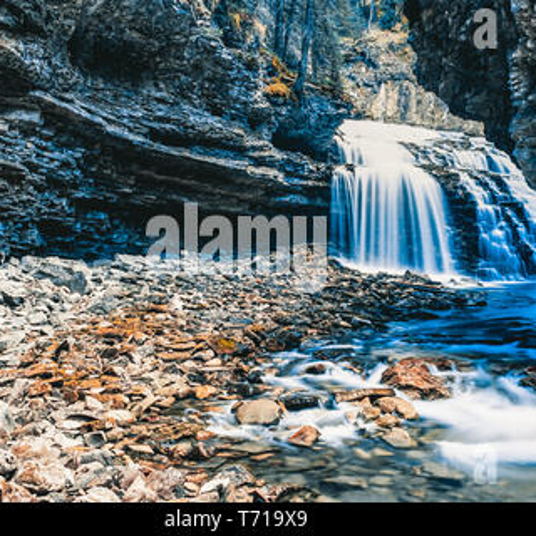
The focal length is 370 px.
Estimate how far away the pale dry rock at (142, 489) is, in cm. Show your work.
Edge pixels: (122, 497), (157, 497)
True span ≈ 34.6 cm
Apparent span = 157 - 122 = 35 px
Distance = focal length × true span / apparent span = 370 × 34.6 / 35 = 365.8 cm
